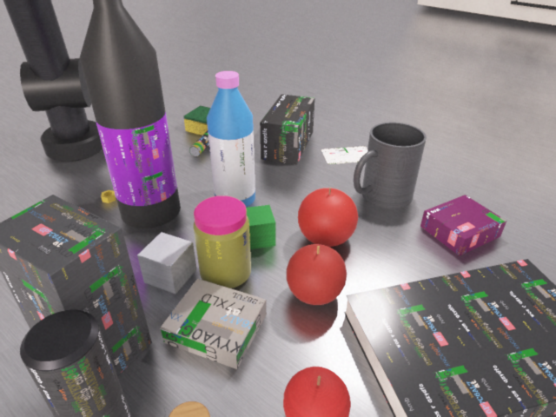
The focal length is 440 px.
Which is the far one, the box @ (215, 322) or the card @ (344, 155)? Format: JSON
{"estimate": "card"}

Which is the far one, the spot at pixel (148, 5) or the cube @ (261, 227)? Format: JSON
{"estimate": "spot at pixel (148, 5)"}

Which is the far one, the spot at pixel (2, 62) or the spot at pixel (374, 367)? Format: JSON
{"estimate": "spot at pixel (2, 62)"}

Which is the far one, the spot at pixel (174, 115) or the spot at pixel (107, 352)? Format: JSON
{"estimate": "spot at pixel (174, 115)"}

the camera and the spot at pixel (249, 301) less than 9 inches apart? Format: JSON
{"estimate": false}

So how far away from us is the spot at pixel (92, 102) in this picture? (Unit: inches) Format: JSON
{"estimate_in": 20.9}

